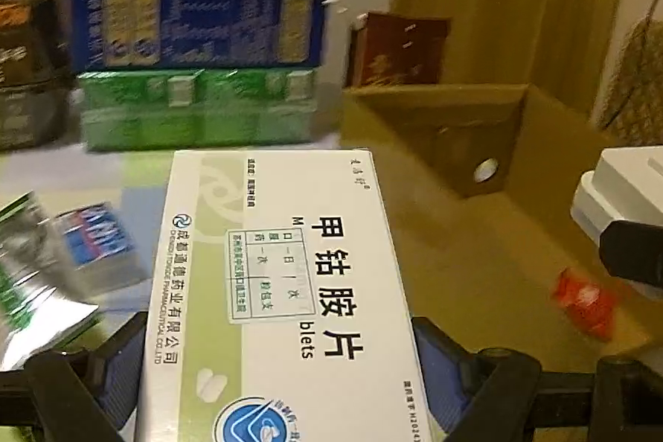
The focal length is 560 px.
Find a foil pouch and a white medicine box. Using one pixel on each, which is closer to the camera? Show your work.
Foil pouch: at (20, 283), depth ~ 34.9 cm
White medicine box: at (284, 306), depth ~ 14.1 cm
Compare the depths: 14.1 < 34.9
Answer: white medicine box
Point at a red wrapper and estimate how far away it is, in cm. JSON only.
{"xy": [585, 302], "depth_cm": 39.9}
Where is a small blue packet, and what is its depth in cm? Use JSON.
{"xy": [98, 242], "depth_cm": 42.3}
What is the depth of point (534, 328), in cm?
25.6
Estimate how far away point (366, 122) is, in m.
0.431
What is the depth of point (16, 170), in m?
0.563
